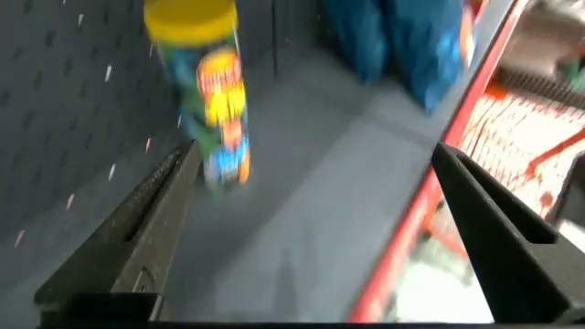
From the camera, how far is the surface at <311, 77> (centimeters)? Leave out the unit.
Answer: 50
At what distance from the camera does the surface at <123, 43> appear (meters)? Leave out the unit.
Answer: 0.27
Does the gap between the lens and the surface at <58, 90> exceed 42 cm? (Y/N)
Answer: N
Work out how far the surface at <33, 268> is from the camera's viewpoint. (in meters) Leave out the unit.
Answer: 0.30
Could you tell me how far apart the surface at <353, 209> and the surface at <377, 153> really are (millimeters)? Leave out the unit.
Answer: 100
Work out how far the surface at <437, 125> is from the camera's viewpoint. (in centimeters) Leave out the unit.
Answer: 46
